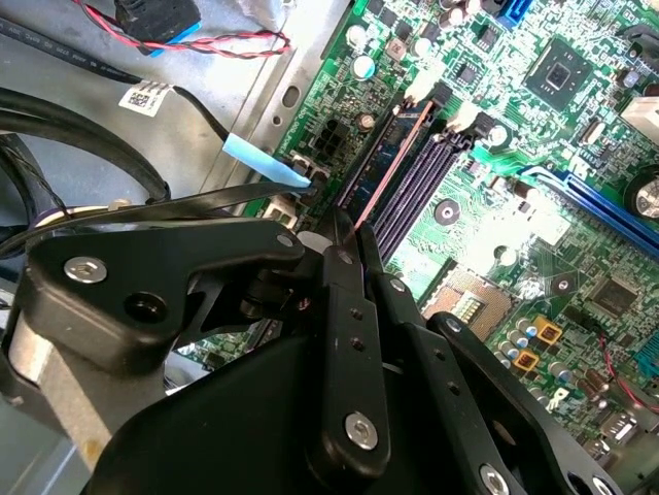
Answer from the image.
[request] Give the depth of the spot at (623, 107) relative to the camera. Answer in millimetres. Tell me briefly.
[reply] The spot at (623, 107) is at a depth of 177 mm.
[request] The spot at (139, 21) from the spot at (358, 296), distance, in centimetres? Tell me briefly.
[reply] Going straight from the spot at (139, 21) to the spot at (358, 296) covers 10.0 cm.
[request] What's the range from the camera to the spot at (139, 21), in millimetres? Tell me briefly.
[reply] The spot at (139, 21) lies at roughly 116 mm from the camera.
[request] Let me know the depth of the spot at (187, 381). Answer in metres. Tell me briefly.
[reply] The distance from the camera to the spot at (187, 381) is 0.206 m.
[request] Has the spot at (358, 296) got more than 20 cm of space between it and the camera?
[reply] No
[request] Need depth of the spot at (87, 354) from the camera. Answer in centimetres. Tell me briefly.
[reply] Looking through the camera, the spot at (87, 354) is about 6.4 cm away.
